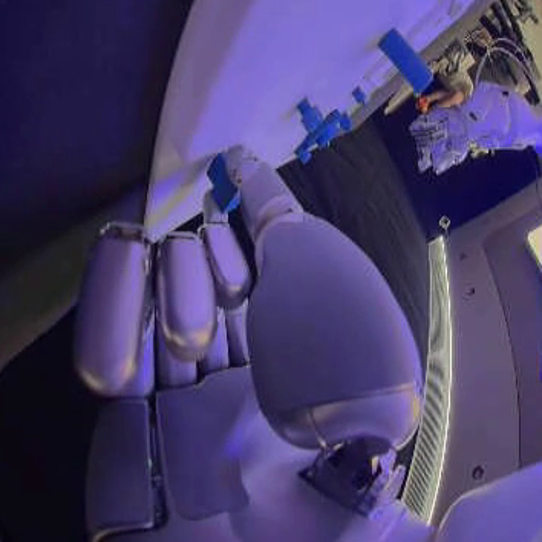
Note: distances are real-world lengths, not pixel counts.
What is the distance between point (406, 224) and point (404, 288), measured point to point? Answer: around 695 mm
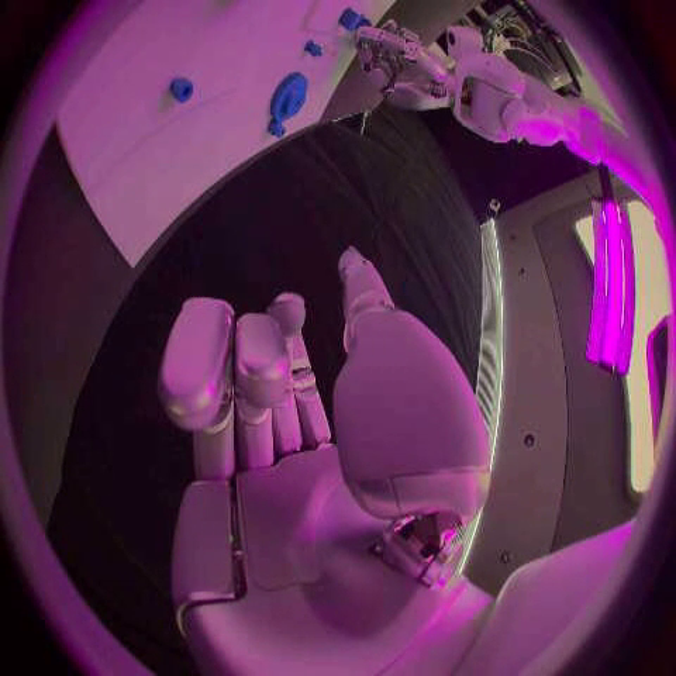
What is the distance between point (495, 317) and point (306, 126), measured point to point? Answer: around 2065 mm
